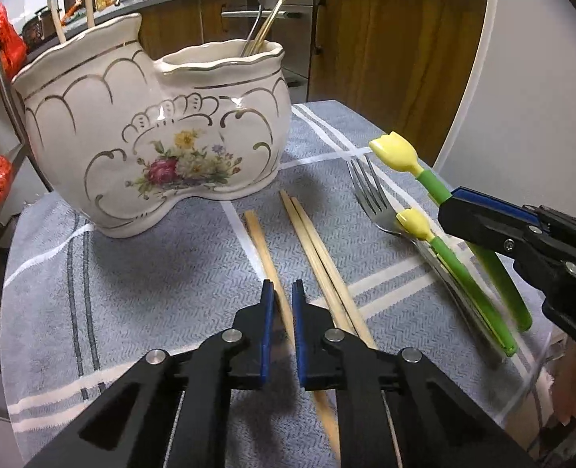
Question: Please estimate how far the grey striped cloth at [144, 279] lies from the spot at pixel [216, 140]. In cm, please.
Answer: Roughly 9.2 centimeters.

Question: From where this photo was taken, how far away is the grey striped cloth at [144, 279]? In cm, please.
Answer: 12.9 centimeters from the camera.

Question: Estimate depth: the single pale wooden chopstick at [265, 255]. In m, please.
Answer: Approximately 0.144 meters.

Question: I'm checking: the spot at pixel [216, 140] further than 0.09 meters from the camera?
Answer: Yep.

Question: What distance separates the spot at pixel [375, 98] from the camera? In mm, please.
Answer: It's about 412 millimeters away.

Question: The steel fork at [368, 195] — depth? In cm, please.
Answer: Approximately 17.8 centimeters.

